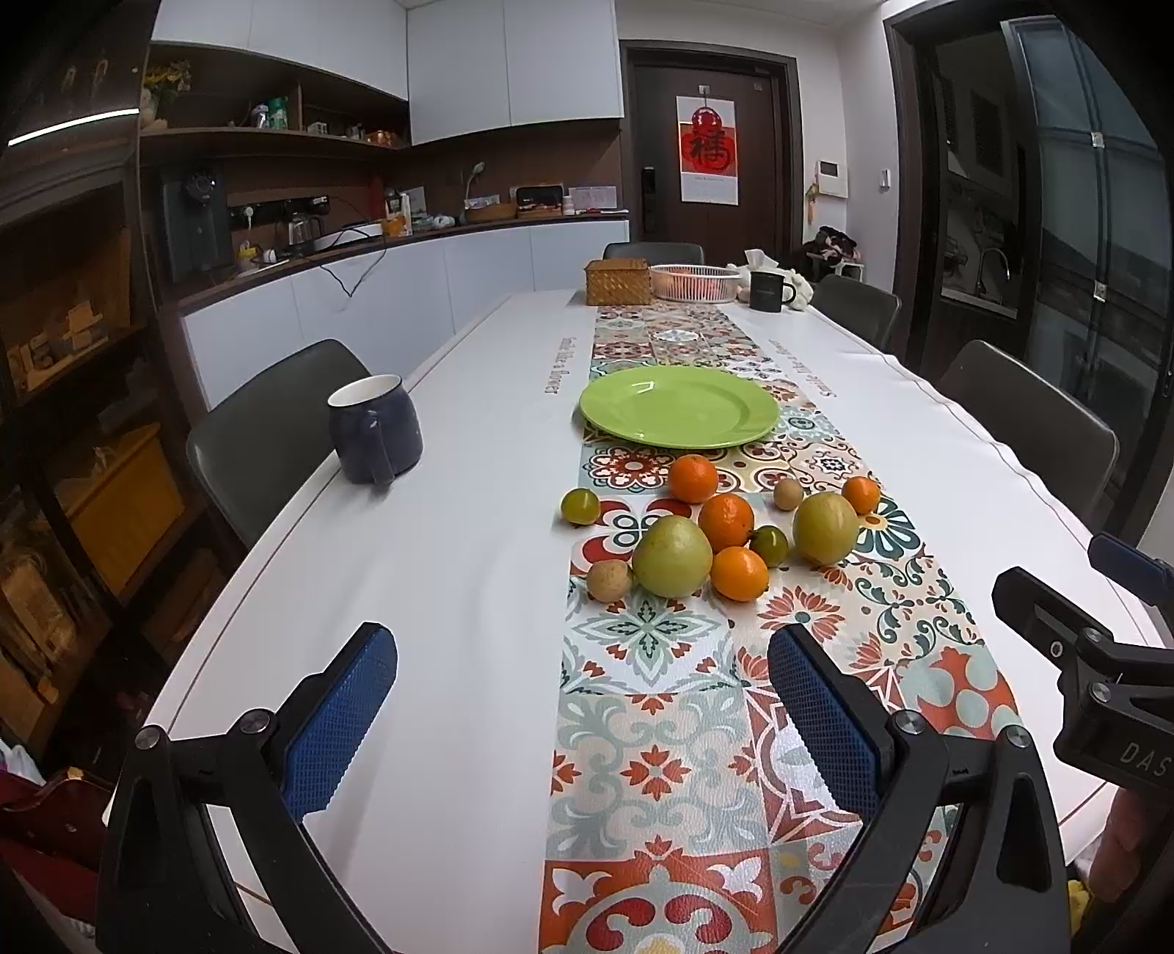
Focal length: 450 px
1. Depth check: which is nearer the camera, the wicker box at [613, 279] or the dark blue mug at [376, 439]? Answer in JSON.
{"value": "dark blue mug"}
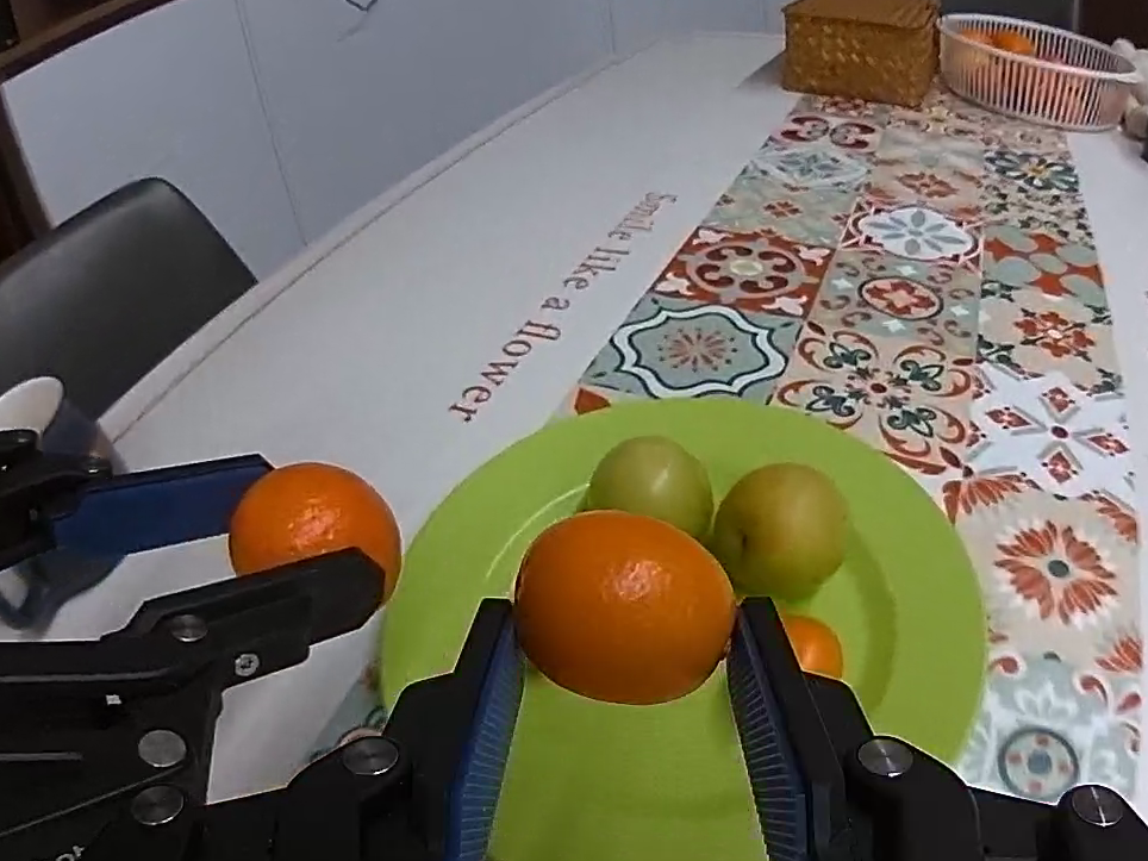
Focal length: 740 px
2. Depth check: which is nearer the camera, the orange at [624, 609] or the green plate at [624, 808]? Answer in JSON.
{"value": "orange"}
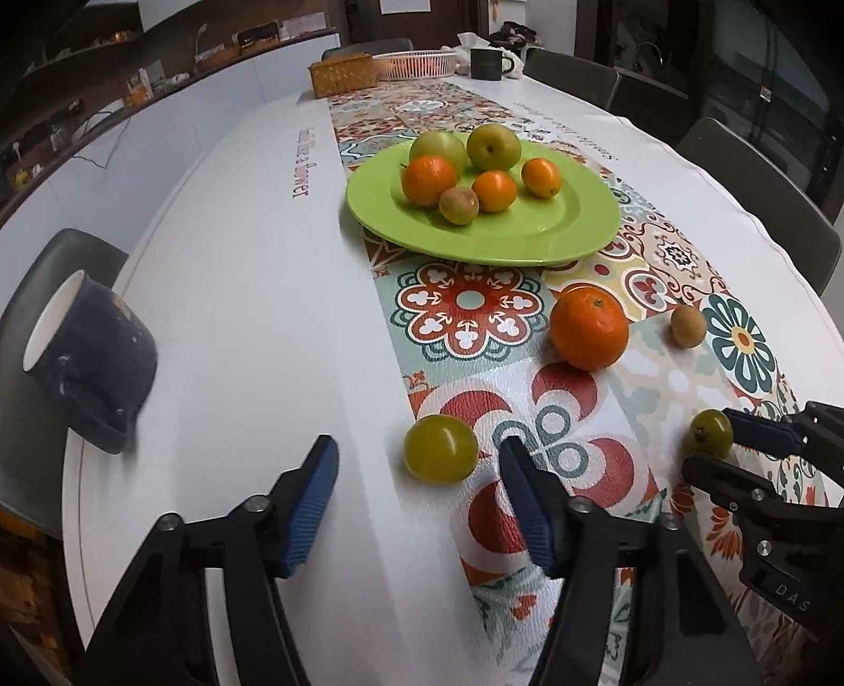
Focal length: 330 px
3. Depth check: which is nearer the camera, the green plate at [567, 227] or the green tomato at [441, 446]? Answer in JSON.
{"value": "green tomato"}
